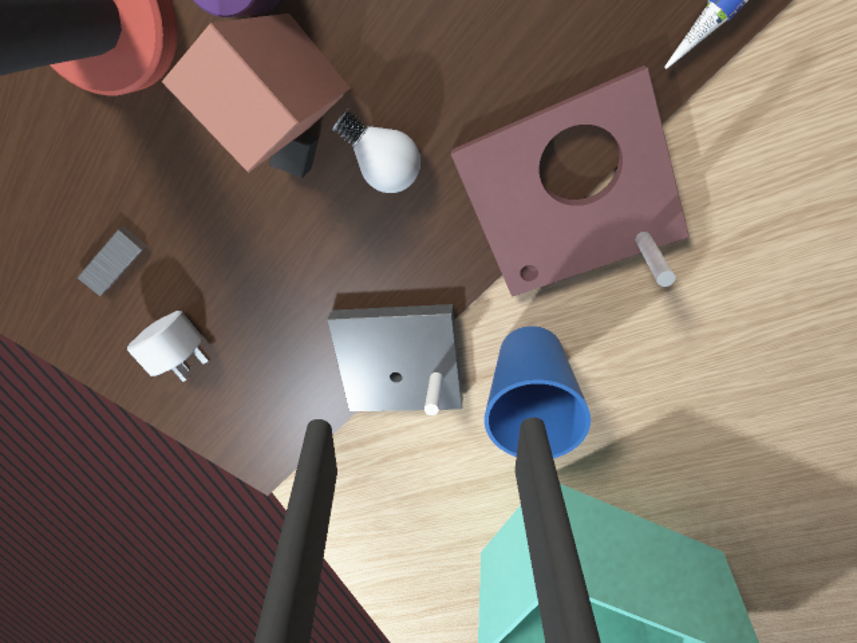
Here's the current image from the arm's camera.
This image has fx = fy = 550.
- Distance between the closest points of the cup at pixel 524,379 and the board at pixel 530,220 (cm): 3
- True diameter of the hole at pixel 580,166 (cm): 5
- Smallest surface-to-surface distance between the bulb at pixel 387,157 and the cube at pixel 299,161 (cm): 2
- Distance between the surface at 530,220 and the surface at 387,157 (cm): 10
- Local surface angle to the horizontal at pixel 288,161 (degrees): 0
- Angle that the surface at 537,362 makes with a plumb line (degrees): 7
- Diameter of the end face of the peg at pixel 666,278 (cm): 1
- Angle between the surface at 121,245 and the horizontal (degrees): 1
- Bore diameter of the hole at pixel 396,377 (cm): 1
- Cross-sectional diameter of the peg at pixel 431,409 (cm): 1
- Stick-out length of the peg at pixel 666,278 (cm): 6
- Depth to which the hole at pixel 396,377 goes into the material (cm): 1
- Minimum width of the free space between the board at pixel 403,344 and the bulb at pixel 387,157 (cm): 10
